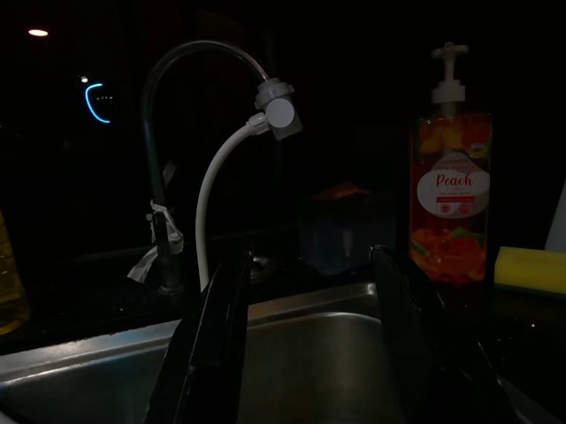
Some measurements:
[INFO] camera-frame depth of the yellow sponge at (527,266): 42.4 centimeters
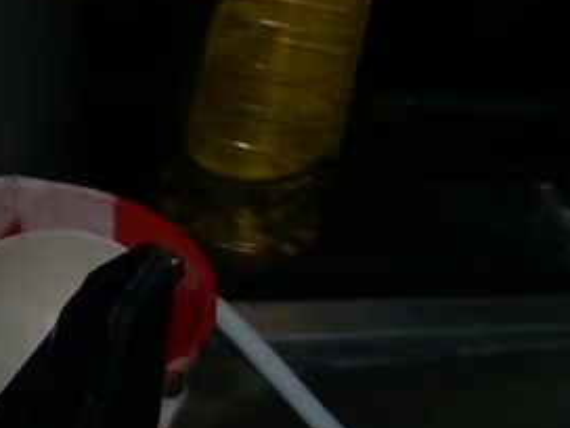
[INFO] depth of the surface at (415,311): 44.4 centimeters
